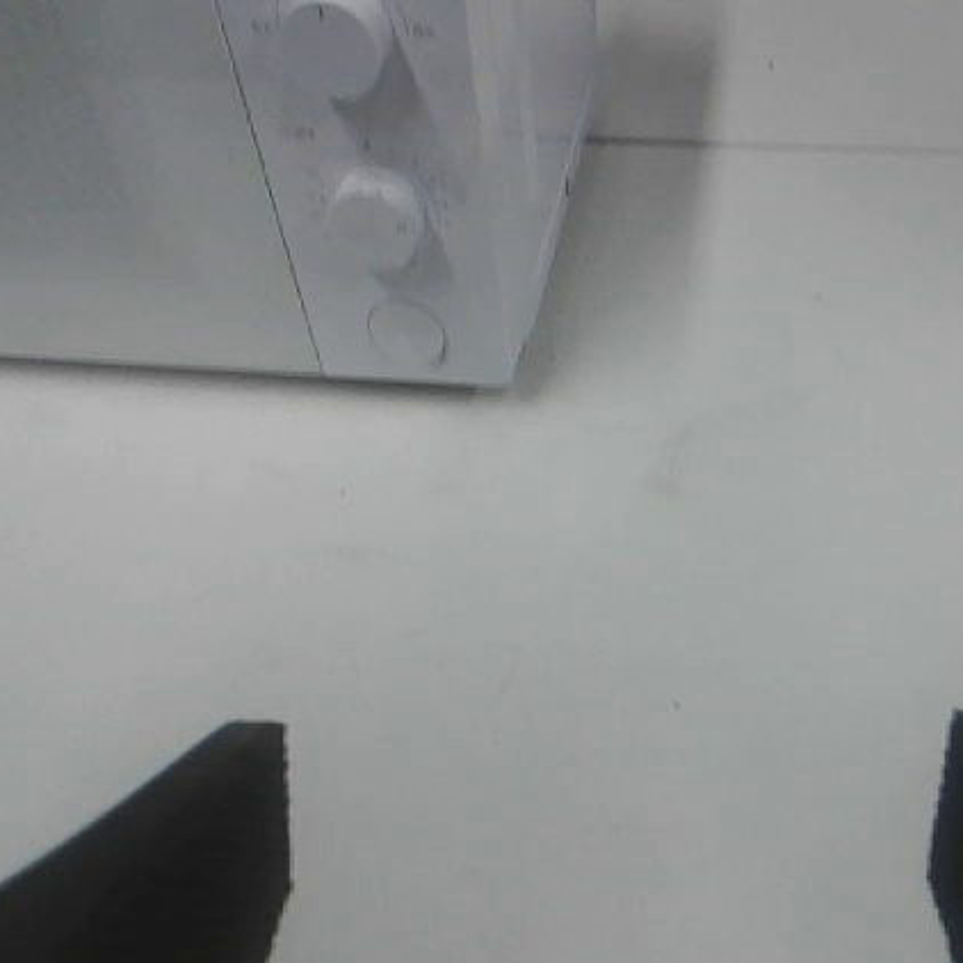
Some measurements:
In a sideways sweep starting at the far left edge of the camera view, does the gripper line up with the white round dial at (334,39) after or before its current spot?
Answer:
Before.
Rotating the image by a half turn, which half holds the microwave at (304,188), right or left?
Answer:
Right.
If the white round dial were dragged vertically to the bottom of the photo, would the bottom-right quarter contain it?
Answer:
No.
